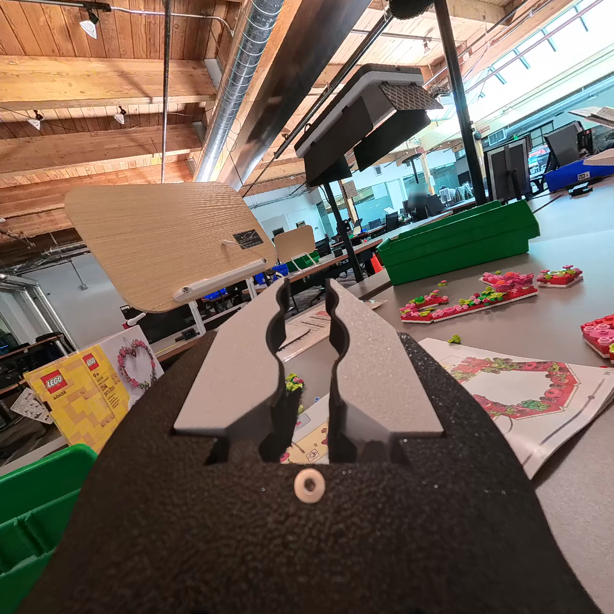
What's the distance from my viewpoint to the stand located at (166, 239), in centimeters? Close to 46.0 cm.
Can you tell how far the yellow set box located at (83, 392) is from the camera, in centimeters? That's 30.6 cm.
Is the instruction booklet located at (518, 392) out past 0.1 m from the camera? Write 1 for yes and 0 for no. 1
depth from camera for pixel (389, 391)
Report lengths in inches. Pixel (389, 391) sits about 2.9 in away.
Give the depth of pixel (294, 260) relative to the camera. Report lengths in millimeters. About 2257 mm.
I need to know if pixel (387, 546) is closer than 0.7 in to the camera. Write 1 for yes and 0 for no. 0
